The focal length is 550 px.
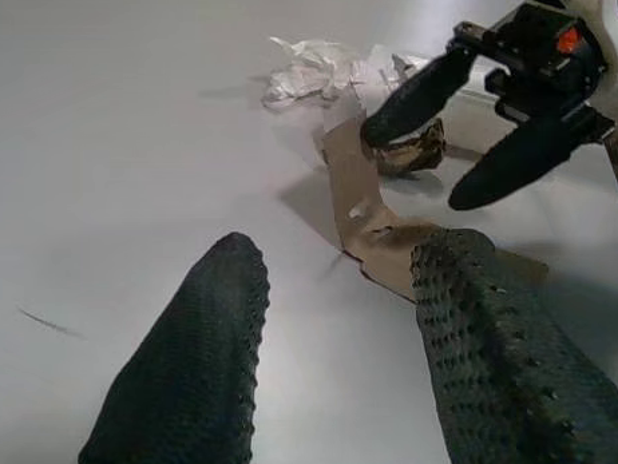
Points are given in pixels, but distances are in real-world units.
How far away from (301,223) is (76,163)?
14.6 centimetres

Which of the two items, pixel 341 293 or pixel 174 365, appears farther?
pixel 341 293

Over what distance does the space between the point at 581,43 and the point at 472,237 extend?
200 mm

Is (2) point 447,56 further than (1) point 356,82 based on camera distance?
No

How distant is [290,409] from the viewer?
22.1cm

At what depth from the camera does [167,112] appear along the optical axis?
1.287 ft

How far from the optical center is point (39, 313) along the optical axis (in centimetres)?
24.1

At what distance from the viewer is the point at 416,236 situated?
0.307 meters

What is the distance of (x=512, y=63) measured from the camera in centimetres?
26.2

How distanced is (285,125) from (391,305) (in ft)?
0.595

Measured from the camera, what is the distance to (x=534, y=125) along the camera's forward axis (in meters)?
0.241

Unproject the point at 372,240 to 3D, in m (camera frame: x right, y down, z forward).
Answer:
(0.035, 0.005, 0.303)

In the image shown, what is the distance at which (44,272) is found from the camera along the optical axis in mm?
259

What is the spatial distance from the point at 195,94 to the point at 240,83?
42 mm

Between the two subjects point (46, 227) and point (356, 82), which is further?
point (356, 82)

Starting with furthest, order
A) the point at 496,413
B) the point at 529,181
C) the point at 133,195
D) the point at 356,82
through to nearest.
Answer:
the point at 356,82 → the point at 133,195 → the point at 529,181 → the point at 496,413

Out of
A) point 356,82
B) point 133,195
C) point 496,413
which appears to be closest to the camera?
point 496,413

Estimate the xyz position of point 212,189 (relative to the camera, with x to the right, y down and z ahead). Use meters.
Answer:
(-0.059, -0.026, 0.329)

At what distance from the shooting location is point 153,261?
275 millimetres

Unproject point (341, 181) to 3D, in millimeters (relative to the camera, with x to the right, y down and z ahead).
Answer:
(17, -26, 282)

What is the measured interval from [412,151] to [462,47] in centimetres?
8.3

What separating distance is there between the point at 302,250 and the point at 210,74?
0.741ft

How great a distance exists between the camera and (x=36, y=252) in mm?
269
